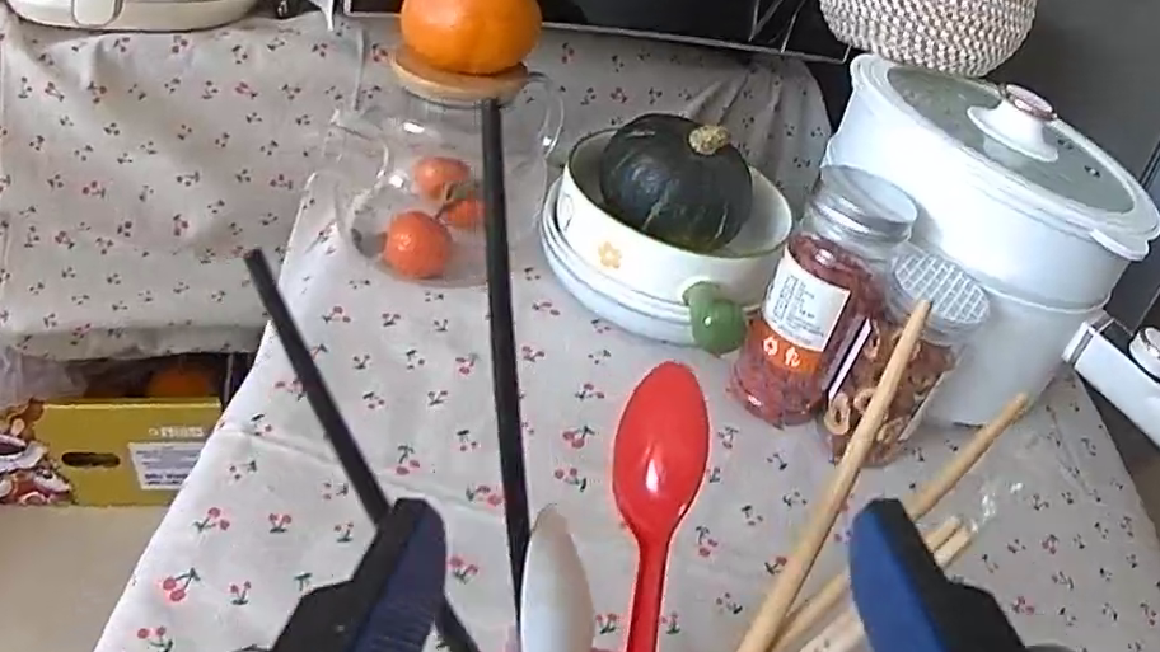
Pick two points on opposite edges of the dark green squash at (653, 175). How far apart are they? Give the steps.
True span ≈ 9.7 cm
Opposite edges: (599, 161), (751, 201)
Span in pixels = √((751 − 599)² + (201 − 161)²) = 157 px
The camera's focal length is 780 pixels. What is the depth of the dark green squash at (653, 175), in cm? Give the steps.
Depth = focal length × true span ÷ span in pixels = 780 × 9.7 ÷ 157 = 48.2 cm
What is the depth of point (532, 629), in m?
0.179
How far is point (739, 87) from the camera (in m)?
0.707
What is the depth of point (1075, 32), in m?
0.635
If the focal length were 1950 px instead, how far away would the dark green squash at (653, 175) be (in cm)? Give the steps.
Depth = focal length × true span ÷ span in pixels = 1950 × 9.7 ÷ 157 = 120.5 cm
